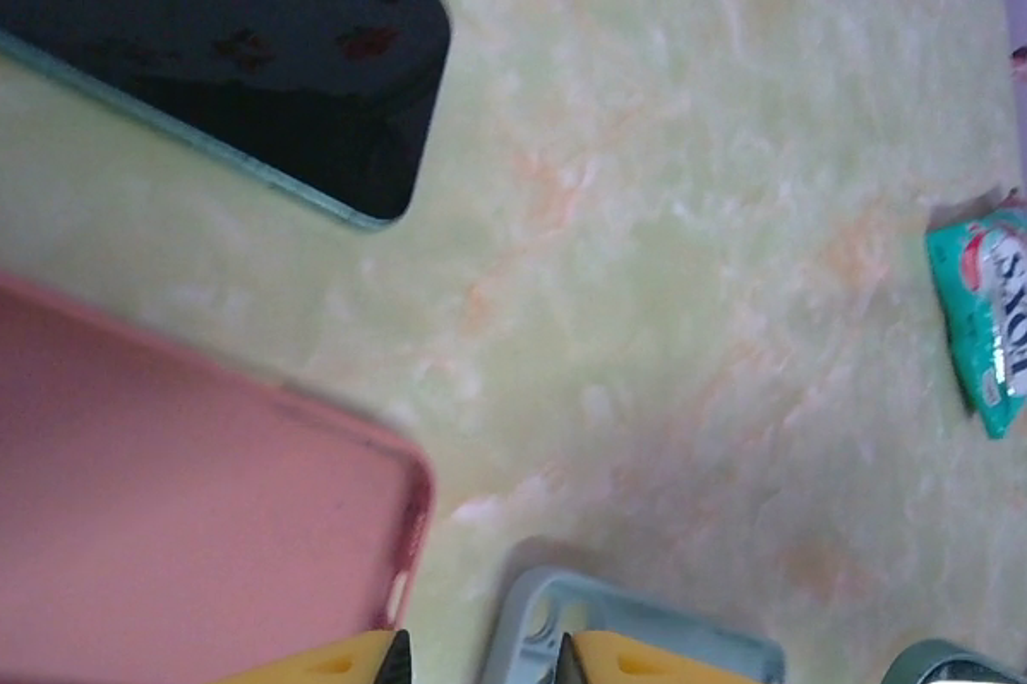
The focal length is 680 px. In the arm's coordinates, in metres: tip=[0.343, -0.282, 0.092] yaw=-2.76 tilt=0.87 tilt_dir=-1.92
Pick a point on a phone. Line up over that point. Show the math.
Phone: pixel (312, 93)
Spot straight below the gripper: (285, 563)
Error right in the image: about -0.001 m
Error up in the image: about 0.109 m
Image right, in the arm's axes = (cos(yaw), sin(yaw)) = (cos(-2.76), sin(-2.76)) = (-0.928, -0.372)
Image up, in the arm's axes = (-sin(yaw), cos(yaw)) = (0.372, -0.928)
Move = error right * image right + error up * image up = -0.001 * (-0.928, -0.372) + 0.109 * (0.372, -0.928) = (0.041, -0.101) m
Goal = tip + move = (0.343, -0.282) + (0.041, -0.101) = (0.384, -0.383) m
Distance to move = sqrt(0.041^2 + (-0.101)^2) = 0.109 m
Already lined up (within 0.02 m)? 0.109 >= 0.02, so no
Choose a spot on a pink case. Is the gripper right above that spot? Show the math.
Pink case: pixel (160, 523)
Spot straight below the gripper: (285, 563)
Error right in the image: about -0.027 m
Error up in the image: about 0.010 m
Image right, in the arm's axes = (cos(yaw), sin(yaw)) = (cos(-2.76), sin(-2.76)) = (-0.928, -0.372)
Image up, in the arm's axes = (-sin(yaw), cos(yaw)) = (0.372, -0.928)
Move = error right * image right + error up * image up = -0.027 * (-0.928, -0.372) + 0.010 * (0.372, -0.928) = (0.029, 0.001) m
Goal = tip + move = (0.343, -0.282) + (0.029, 0.001) = (0.372, -0.281) m
Distance to move = sqrt(0.029^2 + 0.001^2) = 0.029 m
Lined up (within 0.02 m)? 0.029 >= 0.02, so no
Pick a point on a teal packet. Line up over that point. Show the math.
Teal packet: pixel (979, 256)
Spot straight below the gripper: (285, 563)
Error right in the image: about 0.406 m
Error up in the image: about 0.153 m
Image right, in the arm's axes = (cos(yaw), sin(yaw)) = (cos(-2.76), sin(-2.76)) = (-0.928, -0.372)
Image up, in the arm's axes = (-sin(yaw), cos(yaw)) = (0.372, -0.928)
Move = error right * image right + error up * image up = 0.406 * (-0.928, -0.372) + 0.153 * (0.372, -0.928) = (-0.320, -0.293) m
Goal = tip + move = (0.343, -0.282) + (-0.320, -0.293) = (0.023, -0.575) m
Distance to move = sqrt((-0.320)^2 + (-0.293)^2) = 0.434 m
Already lined up (within 0.02 m)? 0.434 >= 0.02, so no
